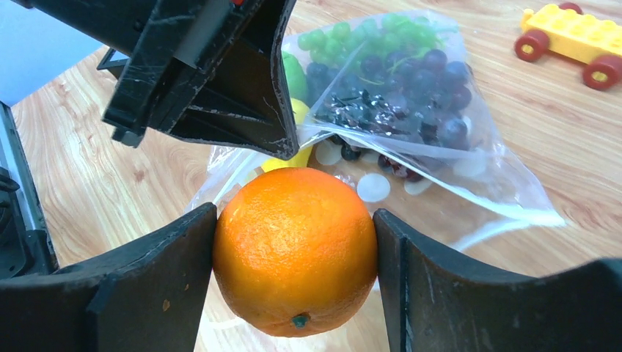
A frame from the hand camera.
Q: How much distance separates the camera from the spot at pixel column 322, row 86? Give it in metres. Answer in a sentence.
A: The image puts the spot at pixel column 322, row 86 at a depth of 0.315 metres.
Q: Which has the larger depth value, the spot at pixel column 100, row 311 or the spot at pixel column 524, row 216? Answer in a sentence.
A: For the spot at pixel column 100, row 311 versus the spot at pixel column 524, row 216, the deeper object is the spot at pixel column 524, row 216.
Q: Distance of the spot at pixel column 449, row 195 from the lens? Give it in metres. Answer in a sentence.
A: From the lens, the spot at pixel column 449, row 195 is about 0.261 metres away.
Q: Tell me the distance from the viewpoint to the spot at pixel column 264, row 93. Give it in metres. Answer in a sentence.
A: Seen from the camera, the spot at pixel column 264, row 93 lies at a depth of 0.152 metres.
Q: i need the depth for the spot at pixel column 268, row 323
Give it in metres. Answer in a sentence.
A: Looking through the camera, the spot at pixel column 268, row 323 is about 0.116 metres away.
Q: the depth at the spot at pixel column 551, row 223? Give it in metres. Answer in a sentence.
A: The camera is separated from the spot at pixel column 551, row 223 by 0.230 metres.
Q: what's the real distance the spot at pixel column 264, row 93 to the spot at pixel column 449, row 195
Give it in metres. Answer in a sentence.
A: The actual distance between the spot at pixel column 264, row 93 and the spot at pixel column 449, row 195 is close to 0.185 metres.
